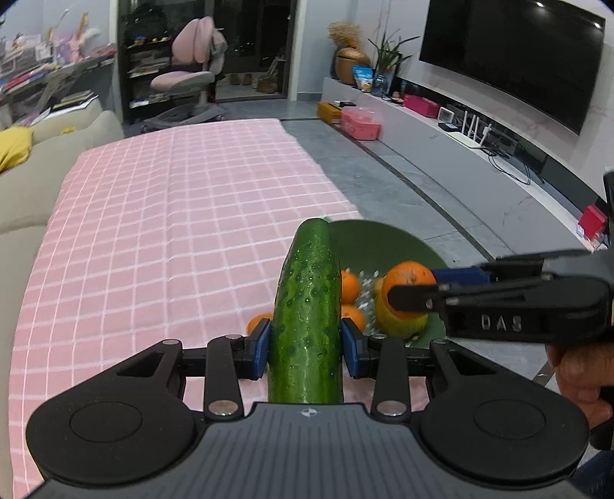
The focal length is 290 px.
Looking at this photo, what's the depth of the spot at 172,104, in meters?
2.041 meters

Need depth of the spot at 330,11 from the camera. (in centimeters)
201.3 centimeters

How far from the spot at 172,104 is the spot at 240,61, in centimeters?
168.8 centimeters

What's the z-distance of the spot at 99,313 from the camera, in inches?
11.9 inches

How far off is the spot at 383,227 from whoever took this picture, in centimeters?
36.2 centimeters

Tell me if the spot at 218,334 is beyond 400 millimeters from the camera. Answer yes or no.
no

